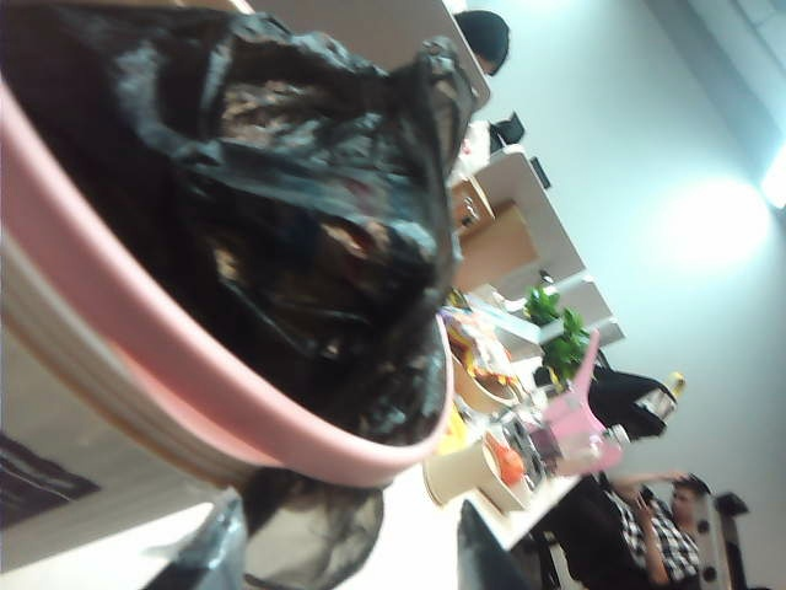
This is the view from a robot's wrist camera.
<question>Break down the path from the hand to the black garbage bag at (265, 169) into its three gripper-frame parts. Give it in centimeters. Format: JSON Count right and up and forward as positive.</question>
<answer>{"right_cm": -3.1, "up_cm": 3.4, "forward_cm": 9.1}</answer>
